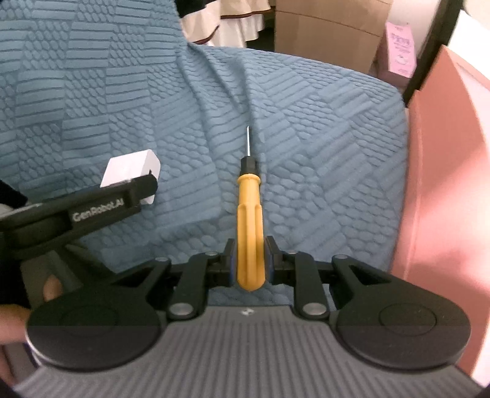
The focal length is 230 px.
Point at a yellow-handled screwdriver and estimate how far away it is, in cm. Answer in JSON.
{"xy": [250, 268], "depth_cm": 13.5}
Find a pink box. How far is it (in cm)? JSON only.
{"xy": [397, 57], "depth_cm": 73.8}
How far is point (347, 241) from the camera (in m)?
0.188
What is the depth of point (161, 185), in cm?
22.5
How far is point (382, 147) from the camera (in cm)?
22.7
